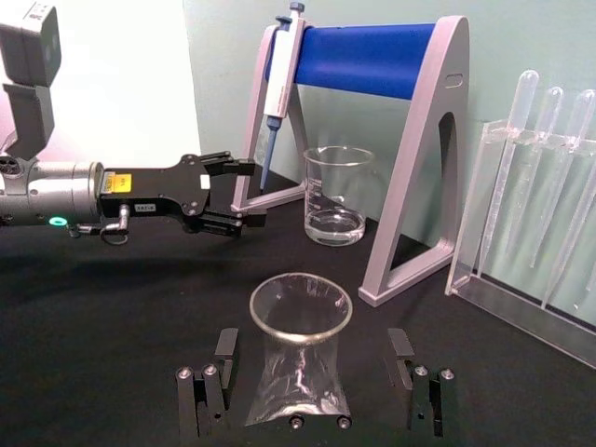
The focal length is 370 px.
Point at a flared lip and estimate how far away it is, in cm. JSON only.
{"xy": [296, 339], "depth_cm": 14.4}
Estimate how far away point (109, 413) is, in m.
0.272
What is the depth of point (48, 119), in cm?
28.0
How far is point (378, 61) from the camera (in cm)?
37.4
